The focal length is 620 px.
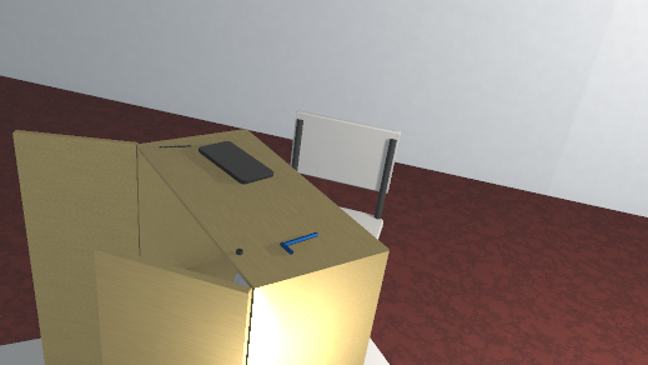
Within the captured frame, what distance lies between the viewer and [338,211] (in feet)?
3.349

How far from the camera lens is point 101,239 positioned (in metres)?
1.236

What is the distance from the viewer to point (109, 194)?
1.188 m

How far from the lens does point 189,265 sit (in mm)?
1340

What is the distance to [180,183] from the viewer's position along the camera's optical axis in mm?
1036

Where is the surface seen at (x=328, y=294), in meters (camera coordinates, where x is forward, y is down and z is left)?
(0.905, 0.165, -0.007)

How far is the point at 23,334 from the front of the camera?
235.0 centimetres

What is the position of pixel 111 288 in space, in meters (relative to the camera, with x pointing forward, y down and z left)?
(0.862, 0.152, 0.305)

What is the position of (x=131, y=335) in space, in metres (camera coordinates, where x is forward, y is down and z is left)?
(0.894, 0.228, 0.287)

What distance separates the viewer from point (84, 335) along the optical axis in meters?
1.356

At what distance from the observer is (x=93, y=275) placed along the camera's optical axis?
1.278 m

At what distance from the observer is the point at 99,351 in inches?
54.32
